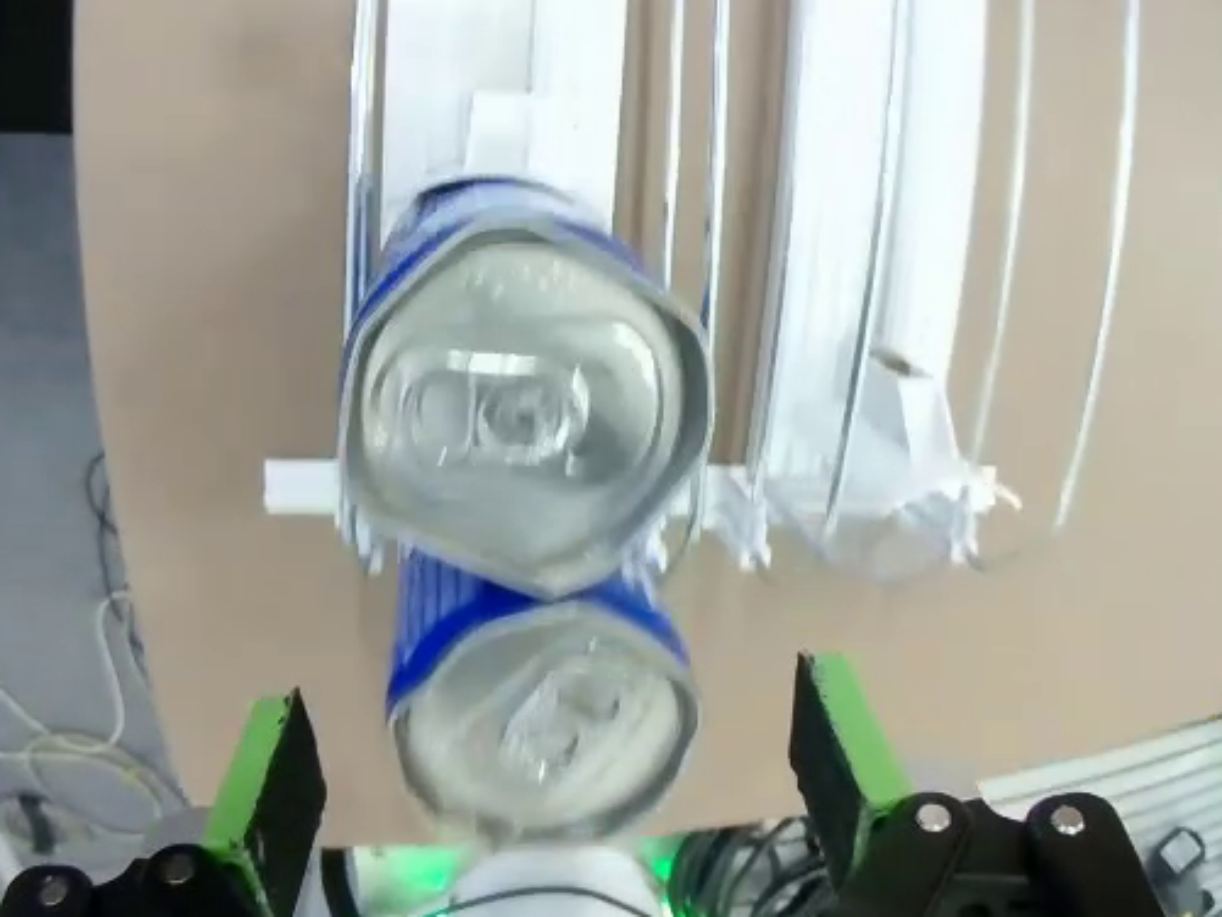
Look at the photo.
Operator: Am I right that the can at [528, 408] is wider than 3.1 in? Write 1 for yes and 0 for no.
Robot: 0
